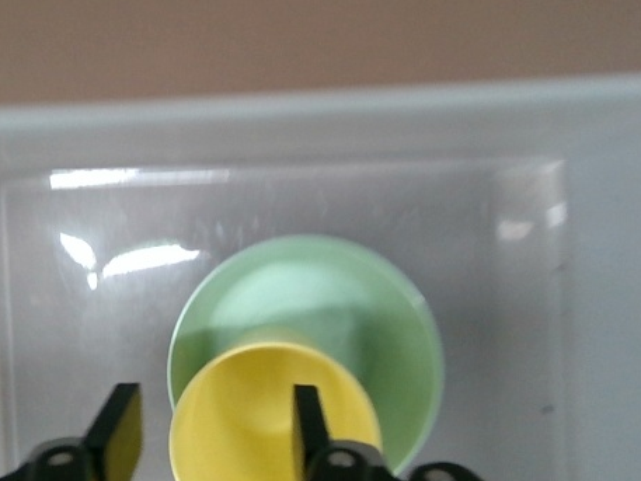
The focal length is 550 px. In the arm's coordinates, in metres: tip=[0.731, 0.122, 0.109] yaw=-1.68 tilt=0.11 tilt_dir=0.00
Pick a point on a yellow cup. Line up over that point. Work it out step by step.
Yellow cup: at (233, 419)
Going straight down, the gripper lands at: (230, 363)
Offset right in the image ≈ 0.001 m
Offset up in the image ≈ -0.026 m
Image right, in the arm's axes = (cos(yaw), sin(yaw)) = (cos(-1.68), sin(-1.68)) = (-0.109, -0.994)
Image up, in the arm's axes = (-sin(yaw), cos(yaw)) = (0.994, -0.109)
Move = offset right × image right + offset up × image up = 0.001 × (-0.109, -0.994) + (-0.026) × (0.994, -0.109) = (-0.026, 0.002) m
Target = tip + move = (0.731, 0.122) + (-0.026, 0.002) = (0.705, 0.124) m
Distance to move = √((-0.026)² + 0.002²) = 0.026 m
Lined up before the move (within 0.02 m)? 0.026 ≥ 0.02, so no
